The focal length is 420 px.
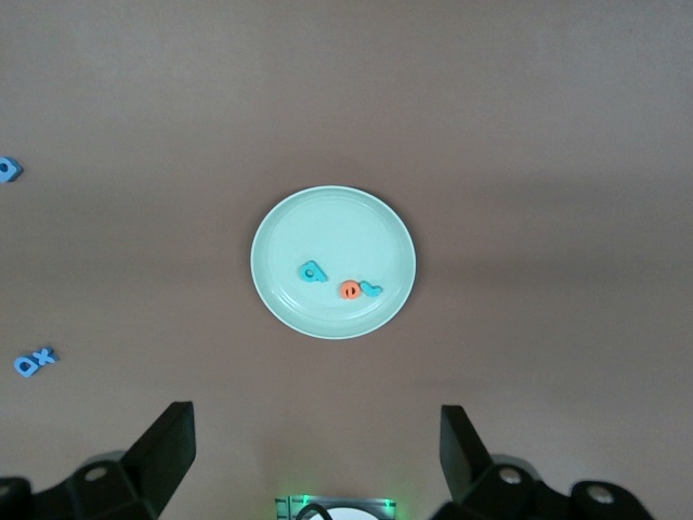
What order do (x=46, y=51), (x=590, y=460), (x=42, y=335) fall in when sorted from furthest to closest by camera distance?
(x=590, y=460), (x=42, y=335), (x=46, y=51)

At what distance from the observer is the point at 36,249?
53.7 centimetres

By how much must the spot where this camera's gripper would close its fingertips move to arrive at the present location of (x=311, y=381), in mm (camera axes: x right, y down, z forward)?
(-43, 111, 432)

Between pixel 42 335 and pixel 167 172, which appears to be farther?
pixel 42 335

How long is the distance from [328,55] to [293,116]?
73mm

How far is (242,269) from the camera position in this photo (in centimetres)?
53.7

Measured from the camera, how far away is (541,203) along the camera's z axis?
49.4 cm

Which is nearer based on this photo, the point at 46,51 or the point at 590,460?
the point at 46,51

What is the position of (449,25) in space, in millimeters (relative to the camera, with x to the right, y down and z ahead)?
(105, -245, 432)

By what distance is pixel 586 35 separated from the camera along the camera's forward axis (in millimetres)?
431

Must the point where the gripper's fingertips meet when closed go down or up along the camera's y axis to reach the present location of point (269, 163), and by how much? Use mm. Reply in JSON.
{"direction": "up", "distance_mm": 175}

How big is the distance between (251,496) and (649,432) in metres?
0.619

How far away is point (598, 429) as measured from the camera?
23.99 inches

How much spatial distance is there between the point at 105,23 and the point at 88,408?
0.529 metres

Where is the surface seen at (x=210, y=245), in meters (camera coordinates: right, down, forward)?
(-0.174, -0.021, 0.527)

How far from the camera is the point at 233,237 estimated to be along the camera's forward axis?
1.713 ft

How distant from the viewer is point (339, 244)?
51.9 cm

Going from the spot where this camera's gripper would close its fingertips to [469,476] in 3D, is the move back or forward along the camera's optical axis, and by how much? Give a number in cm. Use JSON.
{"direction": "back", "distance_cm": 5.0}

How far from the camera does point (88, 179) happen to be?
0.501 meters

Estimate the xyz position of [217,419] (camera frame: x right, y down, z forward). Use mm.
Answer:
(-198, 238, 627)

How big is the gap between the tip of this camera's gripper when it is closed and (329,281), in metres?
0.375

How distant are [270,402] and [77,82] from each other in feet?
1.546

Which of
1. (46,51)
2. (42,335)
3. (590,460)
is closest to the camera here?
(46,51)

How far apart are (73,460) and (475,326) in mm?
664

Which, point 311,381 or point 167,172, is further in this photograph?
point 311,381

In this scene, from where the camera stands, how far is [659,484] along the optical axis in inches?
25.27

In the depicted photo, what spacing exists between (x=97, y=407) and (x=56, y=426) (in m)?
0.082
